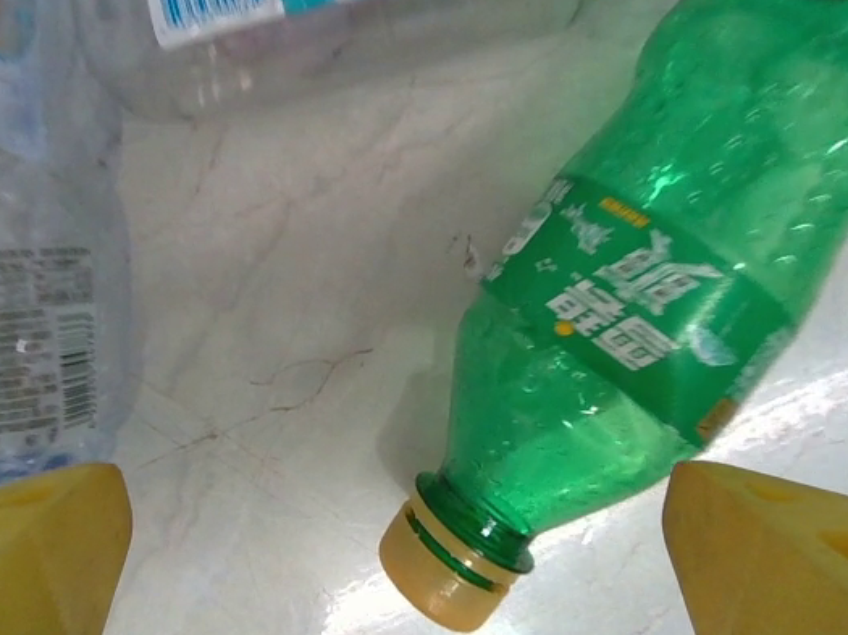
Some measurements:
the yellow cap end-to-end length: 2.9 cm
the yellow cap width across: 1.8 cm
lens-to-yellow cap distance: 13.4 cm
lens-to-green bottle distance: 11.6 cm
